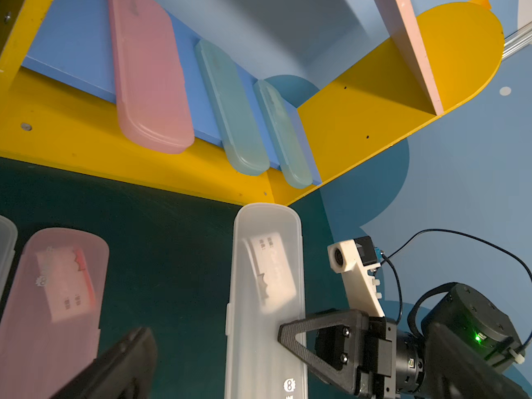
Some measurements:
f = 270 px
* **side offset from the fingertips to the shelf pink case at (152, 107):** left 0.14 m
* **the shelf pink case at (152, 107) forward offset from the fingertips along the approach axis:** 0.21 m
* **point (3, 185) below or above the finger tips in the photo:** above
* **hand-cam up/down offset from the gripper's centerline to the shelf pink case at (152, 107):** up 0.02 m
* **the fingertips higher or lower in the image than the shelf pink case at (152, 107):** lower
